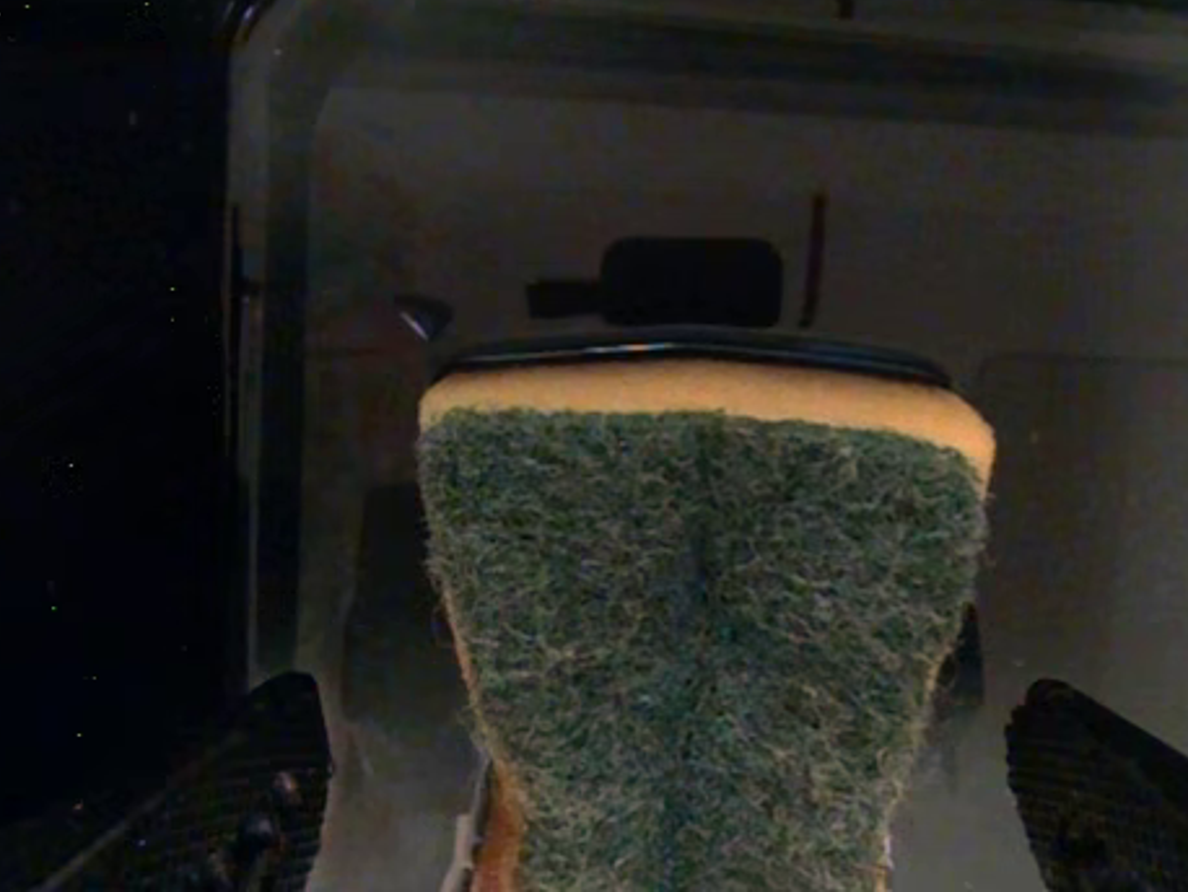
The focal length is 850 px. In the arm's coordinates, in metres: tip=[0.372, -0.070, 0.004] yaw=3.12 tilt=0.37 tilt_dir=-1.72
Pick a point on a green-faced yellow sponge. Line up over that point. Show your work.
Green-faced yellow sponge: pixel (704, 605)
Where the gripper would land: (662, 723)
Error right in the picture ≈ 0.004 m
Error up in the picture ≈ 0.017 m
Picture right, in the arm's axes = (cos(yaw), sin(yaw)) = (cos(3.12), sin(3.12)) = (-1.000, 0.022)
Picture up, in the arm's axes = (-sin(yaw), cos(yaw)) = (-0.022, -1.000)
Move = error right × picture right + error up × picture up = 0.004 × (-1.000, 0.022) + 0.017 × (-0.022, -1.000) = (-0.004, -0.017) m
New position = tip + move = (0.372, -0.070) + (-0.004, -0.017) = (0.368, -0.087) m
Length of the move = √((-0.004)² + (-0.017)²) = 0.017 m
Already lined up (within 0.02 m)? 0.017 < 0.02, so yes
